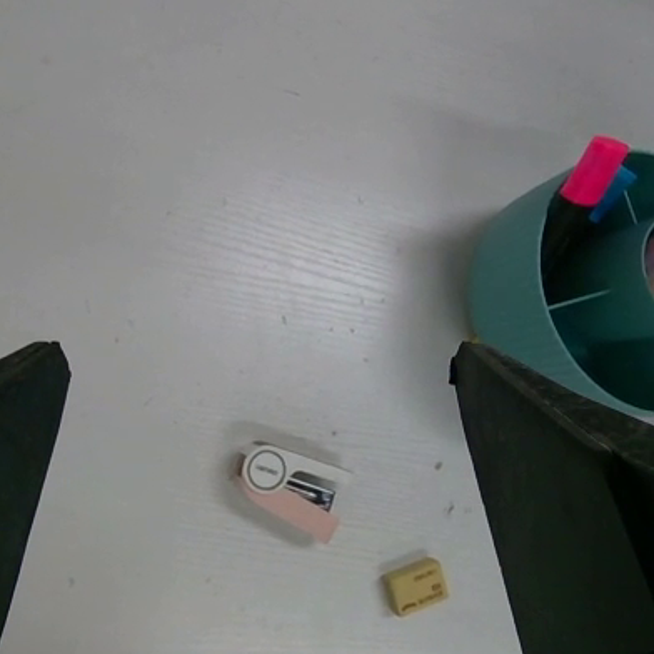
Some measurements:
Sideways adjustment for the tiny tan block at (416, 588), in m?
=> 0.082 meters to the right
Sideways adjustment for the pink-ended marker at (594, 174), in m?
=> 0.162 meters to the right
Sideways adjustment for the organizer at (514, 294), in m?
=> 0.129 meters to the right
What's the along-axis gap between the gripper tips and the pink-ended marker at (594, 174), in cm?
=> approx. 16.7 centimeters
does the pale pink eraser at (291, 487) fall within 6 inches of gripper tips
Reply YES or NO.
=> NO
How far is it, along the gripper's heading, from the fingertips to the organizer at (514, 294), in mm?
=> approx. 133 millimeters
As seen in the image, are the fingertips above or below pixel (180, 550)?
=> above
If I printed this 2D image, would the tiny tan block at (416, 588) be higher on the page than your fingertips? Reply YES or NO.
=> NO
